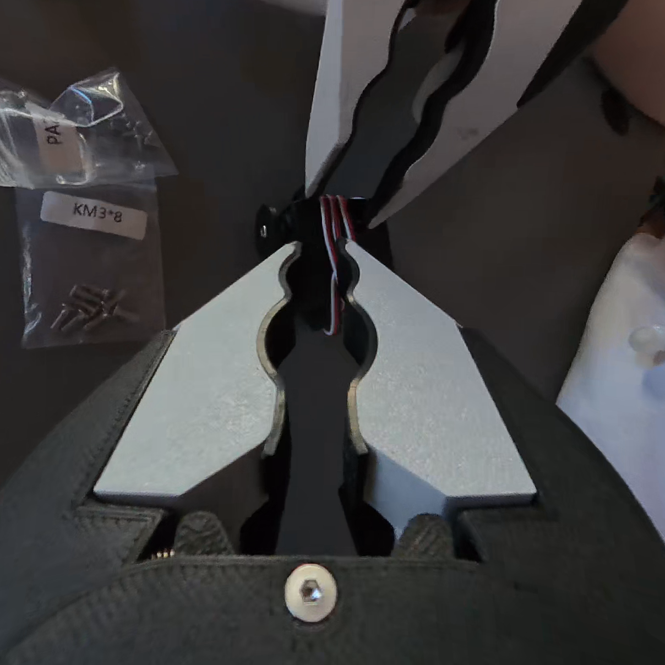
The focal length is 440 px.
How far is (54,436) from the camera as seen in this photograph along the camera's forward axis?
74 millimetres

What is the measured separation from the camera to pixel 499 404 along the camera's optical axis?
0.080m

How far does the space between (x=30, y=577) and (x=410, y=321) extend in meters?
0.075

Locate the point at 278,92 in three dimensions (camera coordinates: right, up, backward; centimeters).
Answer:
(-2.3, 10.2, -17.8)

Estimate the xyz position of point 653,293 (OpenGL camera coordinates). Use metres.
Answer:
(0.169, 0.022, -0.237)

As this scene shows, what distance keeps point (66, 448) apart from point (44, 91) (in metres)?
0.125

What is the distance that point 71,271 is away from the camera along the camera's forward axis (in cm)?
13.6

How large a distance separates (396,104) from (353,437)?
19.1 centimetres

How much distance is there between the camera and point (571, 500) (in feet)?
0.219

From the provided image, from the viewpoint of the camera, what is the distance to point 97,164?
136 mm

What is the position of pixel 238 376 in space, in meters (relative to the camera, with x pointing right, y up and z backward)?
(-0.018, -0.008, -0.085)

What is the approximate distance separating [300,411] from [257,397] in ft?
0.312

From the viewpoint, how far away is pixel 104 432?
0.075 meters

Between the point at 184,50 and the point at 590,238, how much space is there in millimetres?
261

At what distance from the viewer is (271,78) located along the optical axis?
0.581 ft

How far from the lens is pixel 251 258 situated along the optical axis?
0.552 feet

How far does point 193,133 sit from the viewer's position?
0.159m
